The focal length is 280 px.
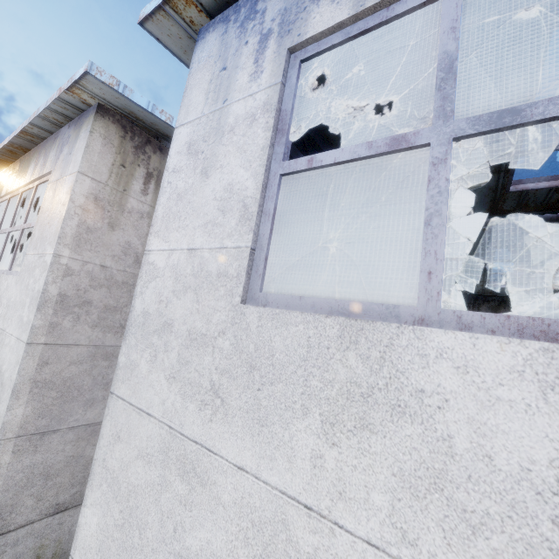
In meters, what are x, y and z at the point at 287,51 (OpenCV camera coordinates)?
(0.07, -1.86, 2.28)

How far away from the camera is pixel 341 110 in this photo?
4.33 m

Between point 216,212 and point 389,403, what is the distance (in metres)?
1.83

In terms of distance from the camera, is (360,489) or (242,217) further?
(242,217)

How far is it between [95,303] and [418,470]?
17.2 feet

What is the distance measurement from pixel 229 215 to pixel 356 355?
143 centimetres

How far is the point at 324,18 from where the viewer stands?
211cm

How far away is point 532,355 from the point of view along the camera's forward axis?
1063mm

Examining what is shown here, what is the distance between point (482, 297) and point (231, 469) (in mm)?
16745

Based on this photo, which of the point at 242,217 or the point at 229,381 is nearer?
the point at 229,381

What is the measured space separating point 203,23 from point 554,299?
17186 mm

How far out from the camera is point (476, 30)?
2922mm

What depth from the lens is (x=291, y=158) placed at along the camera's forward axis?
427 cm

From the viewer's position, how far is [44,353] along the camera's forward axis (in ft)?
14.0

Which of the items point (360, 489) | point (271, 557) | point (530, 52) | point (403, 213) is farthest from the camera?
point (403, 213)

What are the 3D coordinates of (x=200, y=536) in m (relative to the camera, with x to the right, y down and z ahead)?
(-0.48, 1.57, 1.70)

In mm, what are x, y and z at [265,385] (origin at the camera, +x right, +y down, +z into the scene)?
(-87, 640, 1687)

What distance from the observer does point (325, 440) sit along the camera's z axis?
1.42 m

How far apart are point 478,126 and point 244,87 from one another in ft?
6.32

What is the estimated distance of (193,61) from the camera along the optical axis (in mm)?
3131

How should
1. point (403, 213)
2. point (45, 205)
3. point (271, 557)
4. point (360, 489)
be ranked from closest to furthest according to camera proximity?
1. point (360, 489)
2. point (271, 557)
3. point (45, 205)
4. point (403, 213)

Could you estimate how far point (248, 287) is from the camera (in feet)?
6.59

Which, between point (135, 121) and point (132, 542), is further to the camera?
point (135, 121)
